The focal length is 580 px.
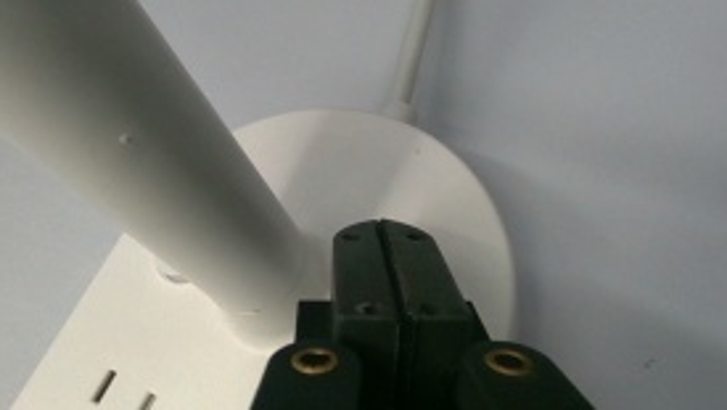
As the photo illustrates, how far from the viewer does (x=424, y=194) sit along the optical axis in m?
0.132

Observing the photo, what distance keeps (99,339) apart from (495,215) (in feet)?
0.313

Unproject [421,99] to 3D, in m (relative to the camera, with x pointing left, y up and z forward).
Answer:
(-0.017, 0.032, 0.179)

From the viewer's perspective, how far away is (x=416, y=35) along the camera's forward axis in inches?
7.19

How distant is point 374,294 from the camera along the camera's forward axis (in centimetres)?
7.9

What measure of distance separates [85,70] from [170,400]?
8.4 centimetres

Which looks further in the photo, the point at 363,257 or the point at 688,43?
the point at 688,43

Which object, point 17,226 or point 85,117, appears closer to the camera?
point 85,117

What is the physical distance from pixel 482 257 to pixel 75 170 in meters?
0.082

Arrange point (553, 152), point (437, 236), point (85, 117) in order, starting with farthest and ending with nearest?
point (553, 152), point (437, 236), point (85, 117)

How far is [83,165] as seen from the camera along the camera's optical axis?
6.6cm

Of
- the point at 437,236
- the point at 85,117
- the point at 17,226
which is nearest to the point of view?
the point at 85,117

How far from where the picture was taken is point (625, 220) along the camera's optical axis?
0.148 m

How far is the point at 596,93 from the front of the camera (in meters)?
0.166

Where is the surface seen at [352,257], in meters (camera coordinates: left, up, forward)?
(0.002, -0.008, 0.090)

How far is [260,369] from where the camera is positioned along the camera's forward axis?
0.117 m

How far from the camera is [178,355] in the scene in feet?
0.404

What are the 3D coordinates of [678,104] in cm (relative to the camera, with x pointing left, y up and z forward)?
(-8.3, 2.6, 15.9)

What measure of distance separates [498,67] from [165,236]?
127 millimetres

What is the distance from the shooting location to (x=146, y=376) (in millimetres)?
122

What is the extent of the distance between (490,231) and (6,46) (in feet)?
0.317

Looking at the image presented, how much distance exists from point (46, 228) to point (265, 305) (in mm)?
136

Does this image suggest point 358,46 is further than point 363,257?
Yes
